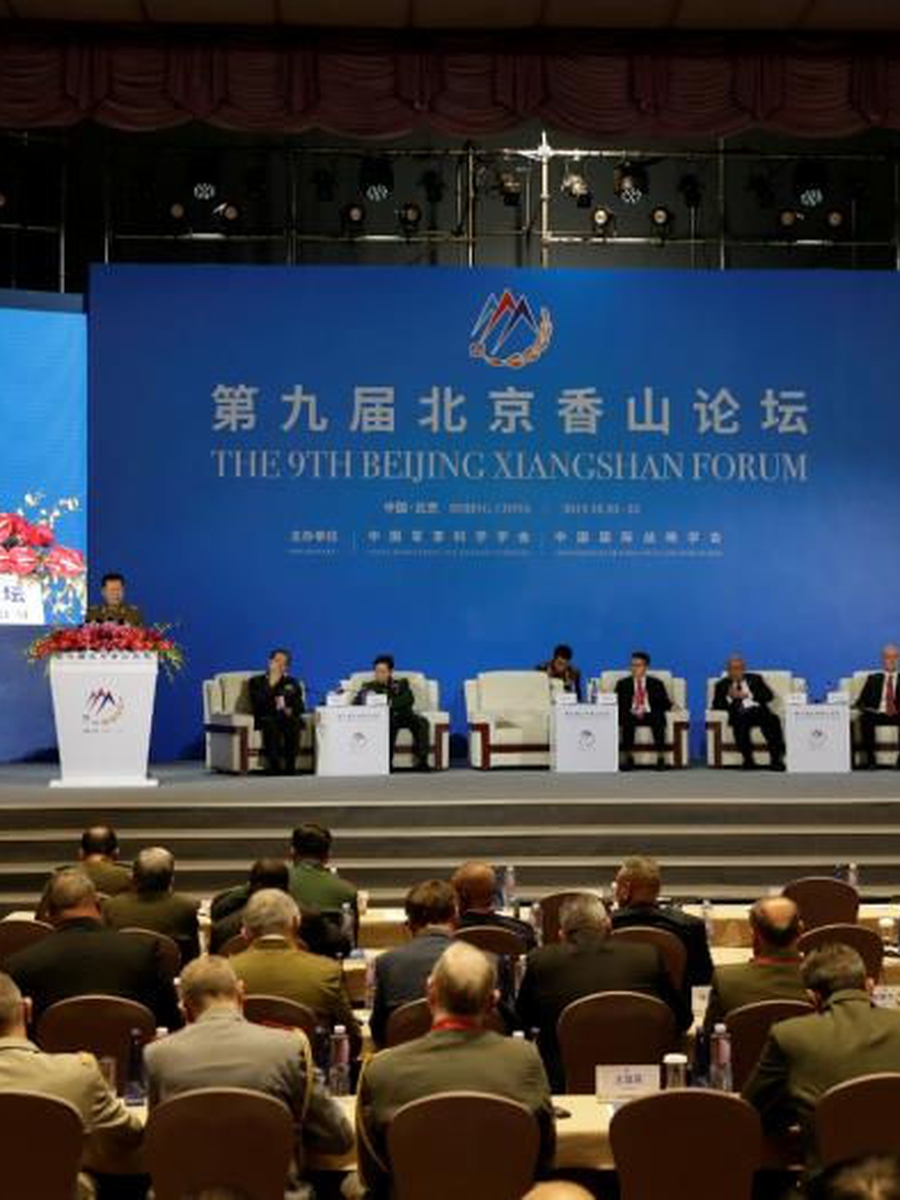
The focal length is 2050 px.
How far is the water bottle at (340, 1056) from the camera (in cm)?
536.7
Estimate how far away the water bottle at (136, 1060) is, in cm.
528.1
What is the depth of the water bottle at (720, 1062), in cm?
519.5
